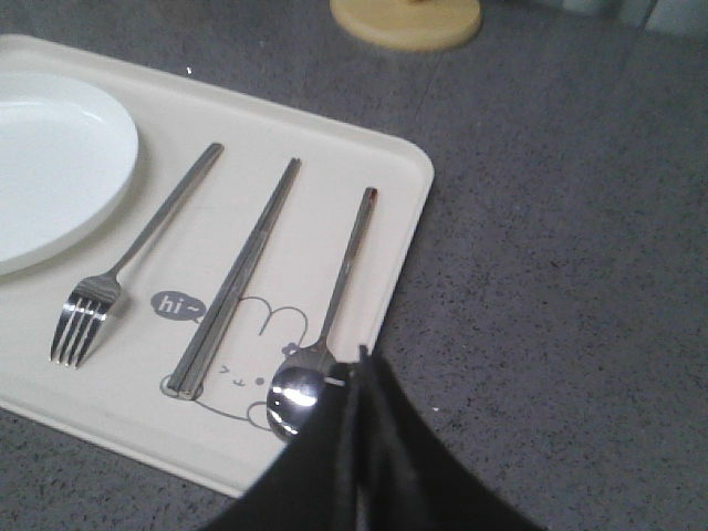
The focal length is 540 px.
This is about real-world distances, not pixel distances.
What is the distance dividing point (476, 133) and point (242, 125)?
18.2 centimetres

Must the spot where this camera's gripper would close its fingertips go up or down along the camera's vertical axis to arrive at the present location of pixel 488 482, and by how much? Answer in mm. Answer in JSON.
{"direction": "down", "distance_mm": 76}

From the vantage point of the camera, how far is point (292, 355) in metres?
0.281

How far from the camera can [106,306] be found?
288 mm

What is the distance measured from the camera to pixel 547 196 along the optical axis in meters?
0.391

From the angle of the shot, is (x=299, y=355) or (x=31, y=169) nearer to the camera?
(x=299, y=355)

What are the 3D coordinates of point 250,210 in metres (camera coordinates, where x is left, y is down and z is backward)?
(0.066, -0.028, -0.357)

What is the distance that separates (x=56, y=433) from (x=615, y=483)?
0.870 ft

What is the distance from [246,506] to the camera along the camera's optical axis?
0.066m

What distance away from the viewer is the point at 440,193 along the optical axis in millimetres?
385

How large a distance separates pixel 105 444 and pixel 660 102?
1.634ft

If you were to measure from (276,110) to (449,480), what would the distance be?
0.375m

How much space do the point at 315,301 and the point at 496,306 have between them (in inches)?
4.22

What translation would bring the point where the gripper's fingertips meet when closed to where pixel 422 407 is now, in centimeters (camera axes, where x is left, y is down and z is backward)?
(-3.3, 4.7, -16.3)

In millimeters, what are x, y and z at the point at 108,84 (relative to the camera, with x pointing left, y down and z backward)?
(188, -130, -427)

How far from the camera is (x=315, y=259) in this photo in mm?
335

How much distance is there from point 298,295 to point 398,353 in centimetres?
6.7

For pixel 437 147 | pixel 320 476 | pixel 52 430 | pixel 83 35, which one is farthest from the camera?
pixel 83 35

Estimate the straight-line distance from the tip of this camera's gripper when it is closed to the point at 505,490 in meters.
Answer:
0.174

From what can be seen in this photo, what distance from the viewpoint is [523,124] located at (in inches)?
17.56

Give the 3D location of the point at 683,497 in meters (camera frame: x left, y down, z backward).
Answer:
(-0.158, 0.116, -0.260)

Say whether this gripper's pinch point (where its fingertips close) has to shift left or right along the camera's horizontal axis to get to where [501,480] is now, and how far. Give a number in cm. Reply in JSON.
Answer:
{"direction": "right", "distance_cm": 6.8}

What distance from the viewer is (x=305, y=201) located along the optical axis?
1.203 feet

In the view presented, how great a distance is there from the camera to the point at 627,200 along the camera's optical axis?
39.4 cm

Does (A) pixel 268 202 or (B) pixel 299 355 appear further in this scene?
(A) pixel 268 202

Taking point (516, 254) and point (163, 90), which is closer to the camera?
point (516, 254)

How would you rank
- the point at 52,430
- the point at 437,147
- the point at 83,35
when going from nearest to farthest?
the point at 52,430
the point at 437,147
the point at 83,35
